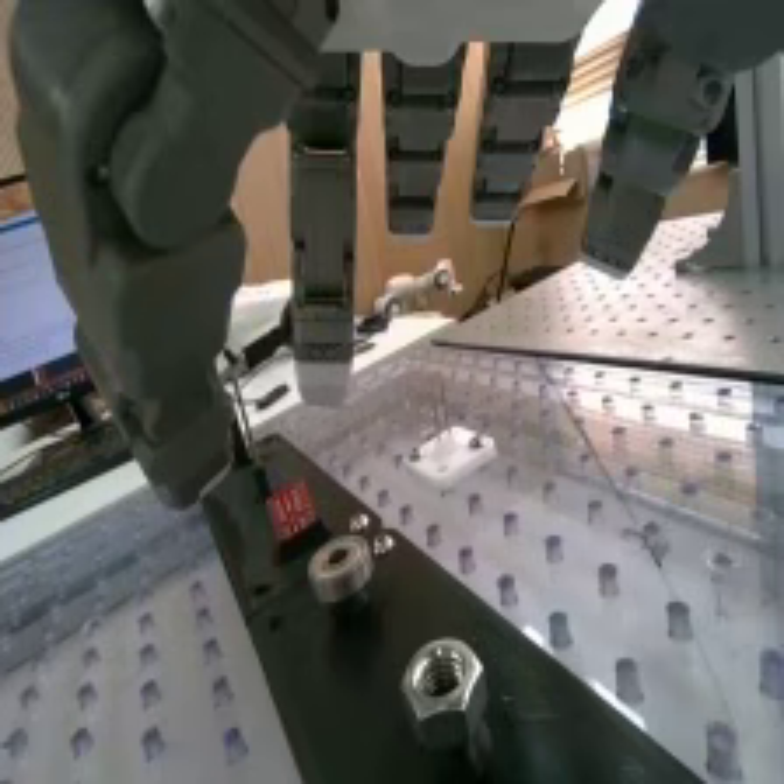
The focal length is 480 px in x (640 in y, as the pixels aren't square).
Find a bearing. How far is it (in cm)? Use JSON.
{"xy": [344, 568], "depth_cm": 16.6}
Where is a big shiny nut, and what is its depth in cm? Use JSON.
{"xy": [442, 673], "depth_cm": 12.0}
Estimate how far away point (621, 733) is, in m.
0.110
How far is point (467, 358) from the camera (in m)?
0.409
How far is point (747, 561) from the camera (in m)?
0.147
